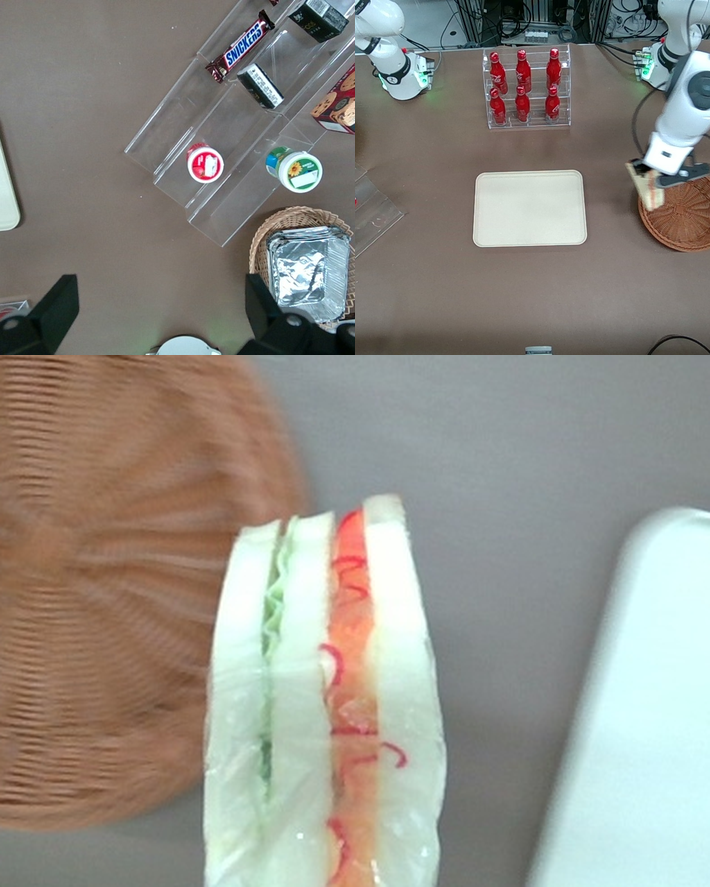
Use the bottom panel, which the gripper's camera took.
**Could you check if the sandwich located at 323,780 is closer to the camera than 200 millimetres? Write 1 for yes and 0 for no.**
1

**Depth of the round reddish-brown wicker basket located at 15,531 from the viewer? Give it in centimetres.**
39.4 centimetres

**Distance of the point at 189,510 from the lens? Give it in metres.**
0.386 metres

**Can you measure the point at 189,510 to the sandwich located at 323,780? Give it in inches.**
10.9 inches

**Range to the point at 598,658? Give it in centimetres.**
39.6 centimetres

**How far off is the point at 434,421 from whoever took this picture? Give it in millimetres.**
391 millimetres

